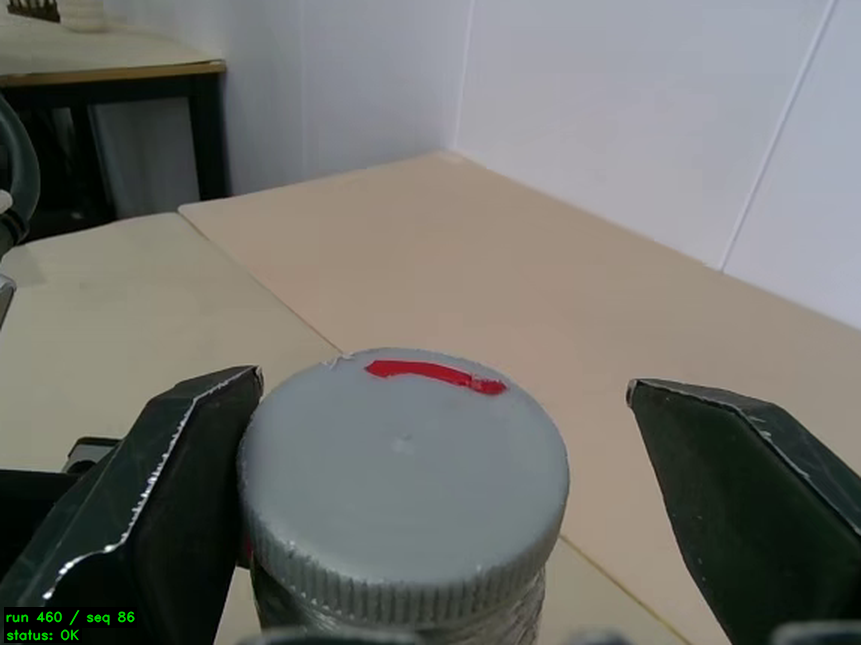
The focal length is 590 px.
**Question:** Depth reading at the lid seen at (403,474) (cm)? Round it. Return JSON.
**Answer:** {"value_cm": 8}

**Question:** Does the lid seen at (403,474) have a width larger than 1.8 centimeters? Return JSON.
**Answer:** {"value": true}

